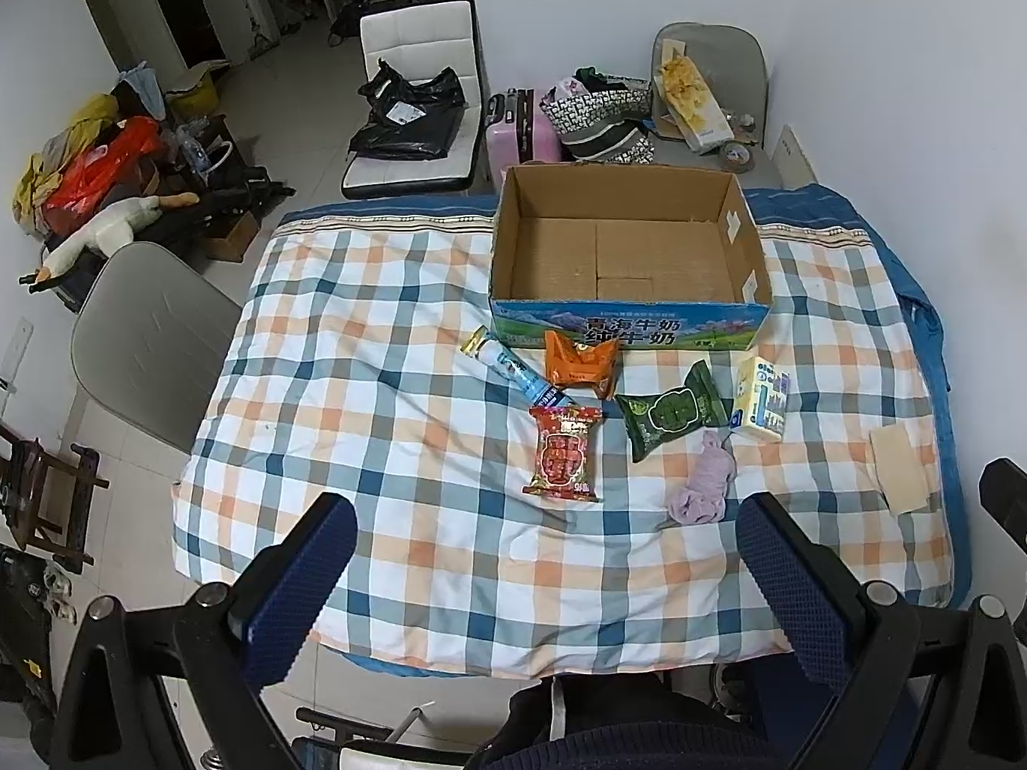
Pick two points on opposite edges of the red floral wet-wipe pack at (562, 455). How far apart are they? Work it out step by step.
True span ≈ 11.9 cm
Edge pixels: (560, 498), (565, 407)
Span in the image = sqrt((565 - 560)^2 + (498 - 407)^2) = 91 px
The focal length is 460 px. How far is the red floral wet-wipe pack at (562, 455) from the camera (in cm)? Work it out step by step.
Depth = focal length * true span / span in the image = 460 * 11.9 / 91 = 60.2 cm
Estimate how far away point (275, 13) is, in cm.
349.0
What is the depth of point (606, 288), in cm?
72.1
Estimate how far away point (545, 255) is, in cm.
75.5
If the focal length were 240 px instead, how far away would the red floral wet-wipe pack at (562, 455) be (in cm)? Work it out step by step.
Depth = focal length * true span / span in the image = 240 * 11.9 / 91 = 31.4 cm
